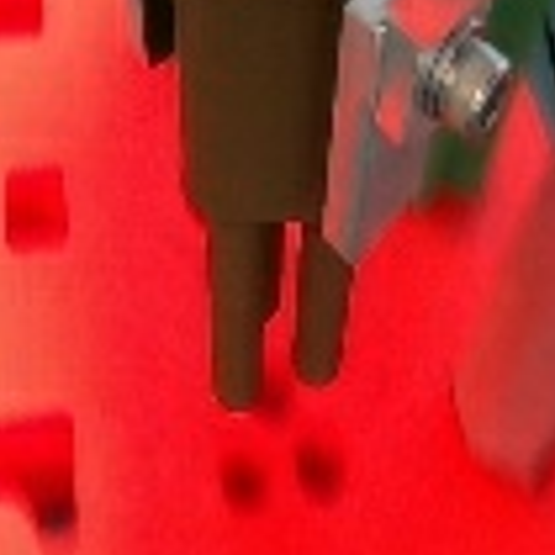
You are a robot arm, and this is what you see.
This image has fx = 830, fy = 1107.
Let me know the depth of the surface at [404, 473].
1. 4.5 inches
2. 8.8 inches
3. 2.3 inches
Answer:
2
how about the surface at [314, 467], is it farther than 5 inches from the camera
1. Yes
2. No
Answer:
1
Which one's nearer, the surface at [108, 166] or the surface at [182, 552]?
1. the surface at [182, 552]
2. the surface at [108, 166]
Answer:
1
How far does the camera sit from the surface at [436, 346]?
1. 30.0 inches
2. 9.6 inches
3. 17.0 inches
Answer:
2
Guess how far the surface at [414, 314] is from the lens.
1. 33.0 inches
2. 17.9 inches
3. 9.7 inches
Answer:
3
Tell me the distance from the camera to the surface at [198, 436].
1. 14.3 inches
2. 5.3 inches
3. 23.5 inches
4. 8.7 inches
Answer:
4
